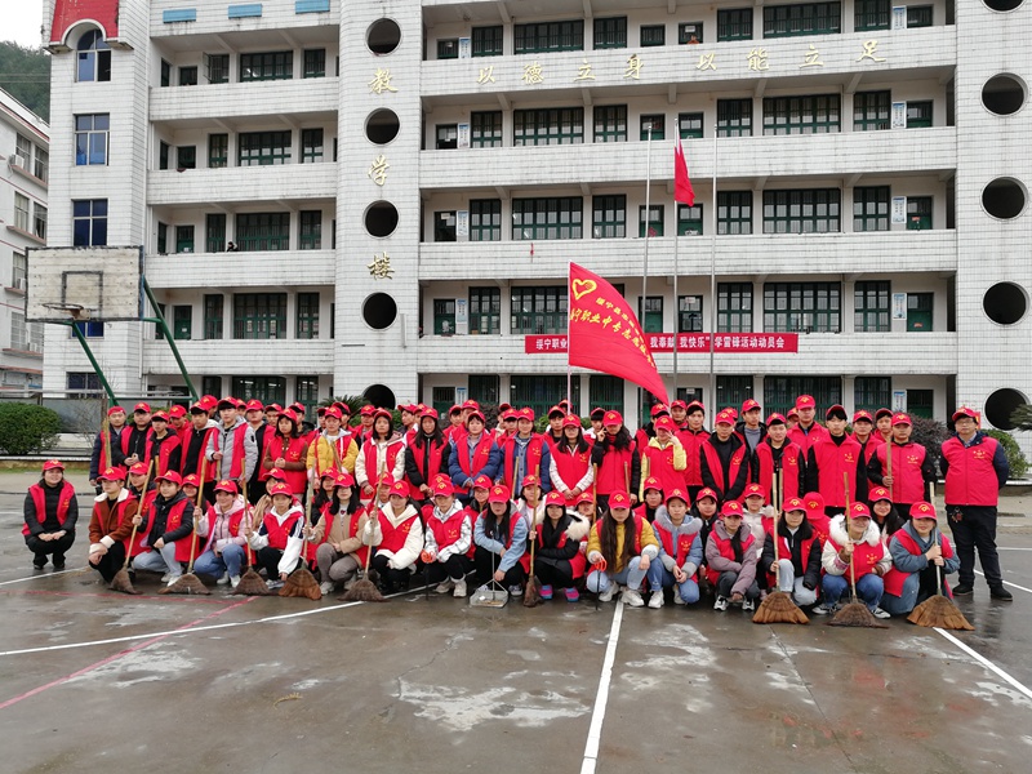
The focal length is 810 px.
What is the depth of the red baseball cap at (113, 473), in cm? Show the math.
Endpoints: (100, 476), (126, 476)
Real span ≈ 24.8 cm
Span in the image = 126 − 100 = 26 px
Depth = focal length × real span ÷ span in the image = 810 × 24.8 ÷ 26 = 772.6 cm
